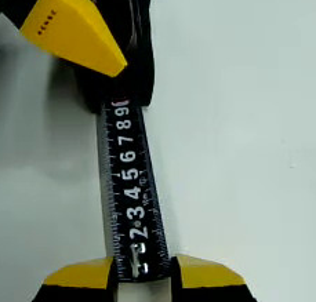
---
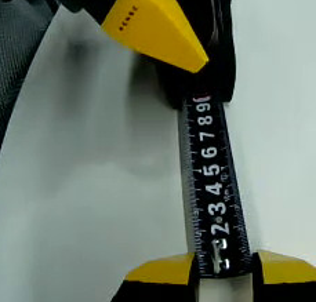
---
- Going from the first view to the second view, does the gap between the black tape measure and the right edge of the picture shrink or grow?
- shrink
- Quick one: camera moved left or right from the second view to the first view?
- right
